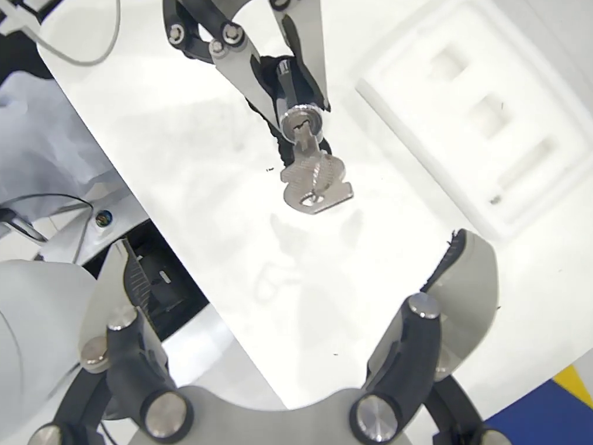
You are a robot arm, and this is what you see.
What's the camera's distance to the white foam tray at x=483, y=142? 375 mm
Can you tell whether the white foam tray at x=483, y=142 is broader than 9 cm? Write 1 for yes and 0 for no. 1
